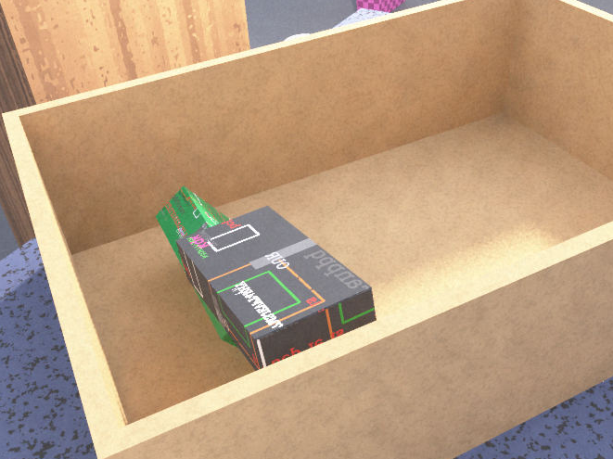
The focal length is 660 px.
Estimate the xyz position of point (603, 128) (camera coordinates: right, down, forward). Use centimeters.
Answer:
(32.9, -11.2, 73.3)

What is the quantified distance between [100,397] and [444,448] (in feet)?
0.841

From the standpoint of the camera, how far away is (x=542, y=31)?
76.9 cm

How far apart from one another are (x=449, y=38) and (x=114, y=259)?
1.488 feet

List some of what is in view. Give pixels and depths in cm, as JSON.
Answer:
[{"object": "box", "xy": [274, 286], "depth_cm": 43.7}]

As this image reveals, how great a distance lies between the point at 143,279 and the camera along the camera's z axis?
0.662 meters

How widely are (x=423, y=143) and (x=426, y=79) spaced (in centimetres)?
8.3

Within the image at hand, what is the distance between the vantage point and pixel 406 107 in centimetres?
79.7

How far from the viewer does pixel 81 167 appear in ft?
2.130

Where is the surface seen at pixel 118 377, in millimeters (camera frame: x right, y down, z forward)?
(-163, 128, 566)

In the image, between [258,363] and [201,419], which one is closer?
[201,419]

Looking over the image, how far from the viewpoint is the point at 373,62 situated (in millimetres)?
739

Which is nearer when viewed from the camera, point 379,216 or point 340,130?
point 379,216

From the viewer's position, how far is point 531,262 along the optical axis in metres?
0.405

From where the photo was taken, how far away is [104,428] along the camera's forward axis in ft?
1.077

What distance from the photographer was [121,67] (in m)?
1.674

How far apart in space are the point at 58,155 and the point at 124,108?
7.7cm
